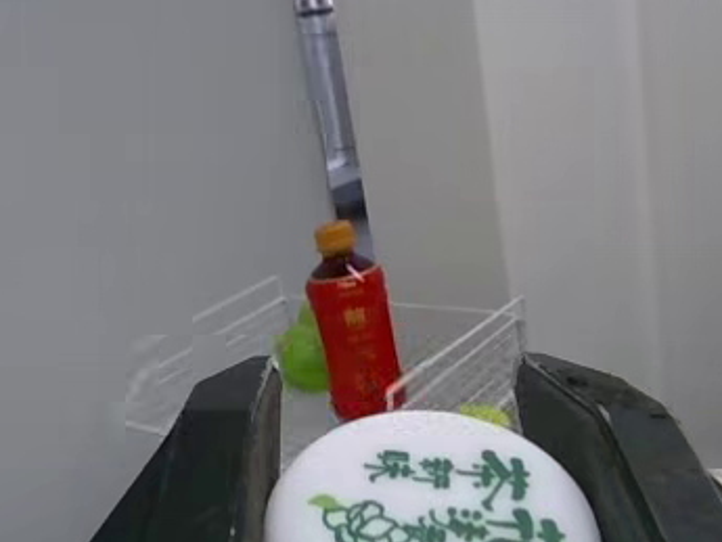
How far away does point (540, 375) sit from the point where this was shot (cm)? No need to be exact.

9

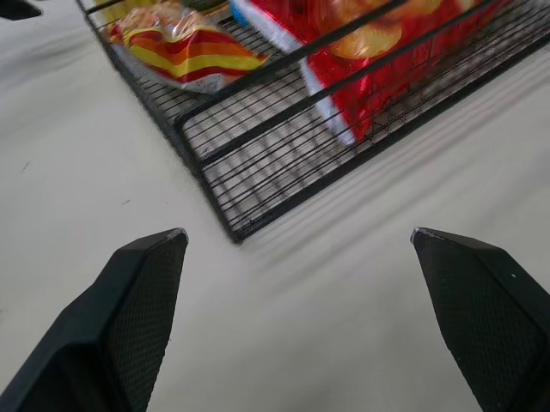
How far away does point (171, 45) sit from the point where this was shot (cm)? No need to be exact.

23

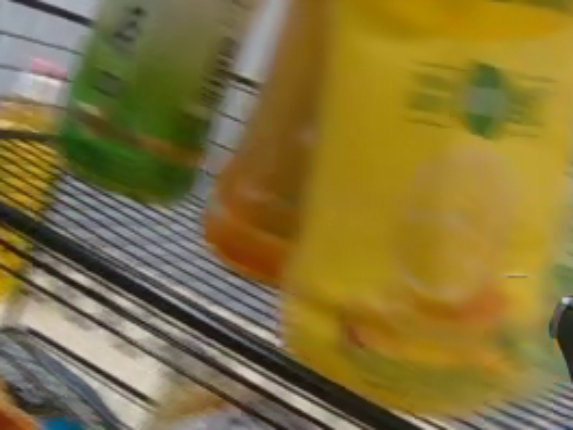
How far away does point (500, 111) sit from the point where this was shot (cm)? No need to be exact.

17

